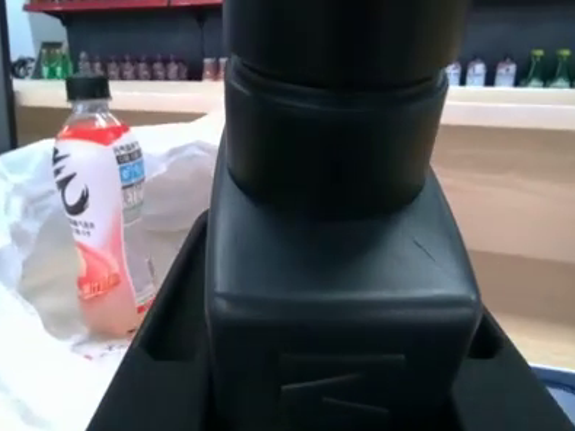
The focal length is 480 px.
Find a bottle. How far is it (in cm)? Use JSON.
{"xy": [99, 171], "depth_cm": 33.8}
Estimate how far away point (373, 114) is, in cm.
6.0
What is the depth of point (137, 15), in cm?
211.0
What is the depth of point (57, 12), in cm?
202.7
